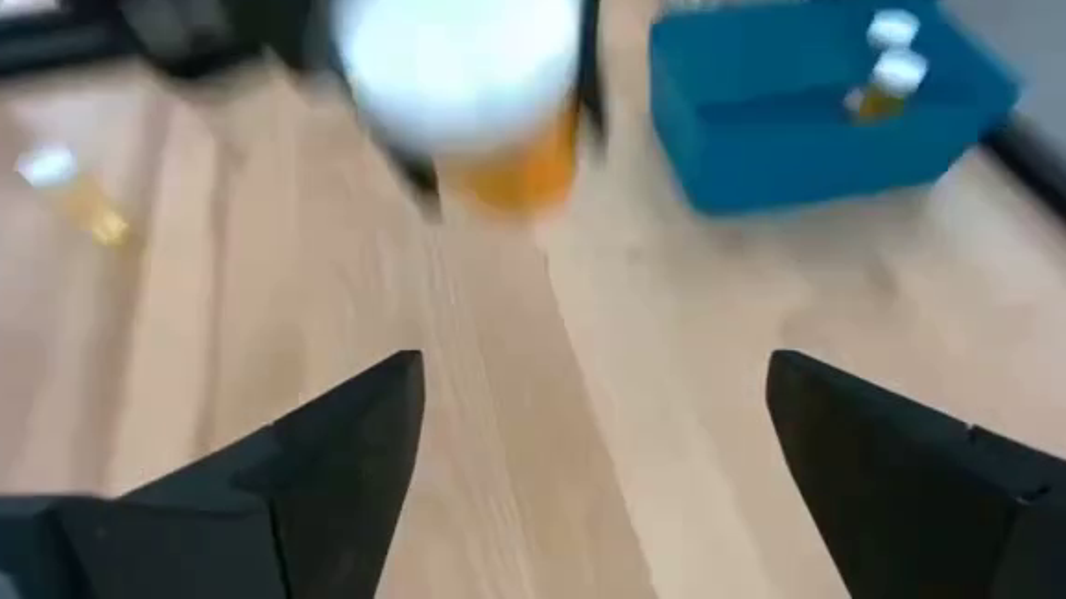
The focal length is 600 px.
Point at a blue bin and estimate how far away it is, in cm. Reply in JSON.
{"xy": [758, 65], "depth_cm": 41.2}
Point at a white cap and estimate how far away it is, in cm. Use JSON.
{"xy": [893, 28], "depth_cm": 36.5}
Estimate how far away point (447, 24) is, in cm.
10.5
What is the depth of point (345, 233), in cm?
37.0
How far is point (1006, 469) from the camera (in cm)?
6.2
